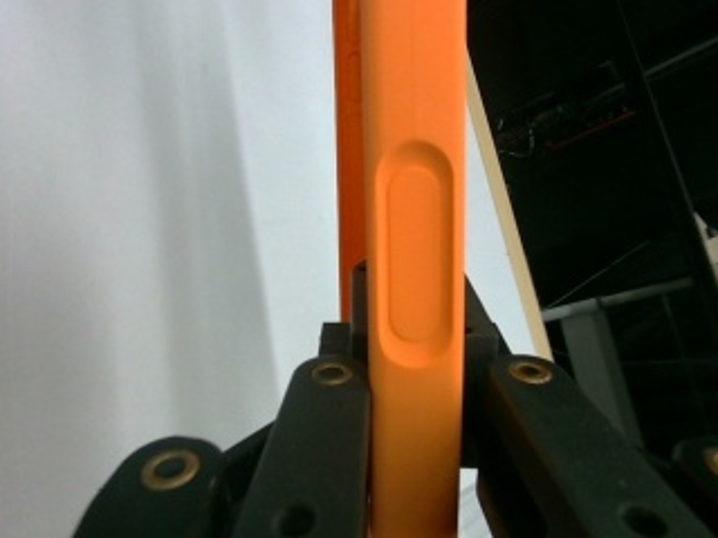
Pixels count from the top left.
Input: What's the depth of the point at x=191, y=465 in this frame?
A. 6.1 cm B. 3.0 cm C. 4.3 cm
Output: A
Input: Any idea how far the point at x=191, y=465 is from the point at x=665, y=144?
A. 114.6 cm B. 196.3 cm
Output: A
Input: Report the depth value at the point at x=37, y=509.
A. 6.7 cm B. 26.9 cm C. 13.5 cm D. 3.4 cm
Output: C
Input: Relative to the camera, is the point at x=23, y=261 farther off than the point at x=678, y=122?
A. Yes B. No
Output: B
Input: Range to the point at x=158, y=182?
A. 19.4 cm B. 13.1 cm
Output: A
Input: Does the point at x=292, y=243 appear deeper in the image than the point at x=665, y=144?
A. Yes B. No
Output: B
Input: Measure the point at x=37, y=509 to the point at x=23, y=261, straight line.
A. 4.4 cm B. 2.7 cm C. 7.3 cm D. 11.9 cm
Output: C
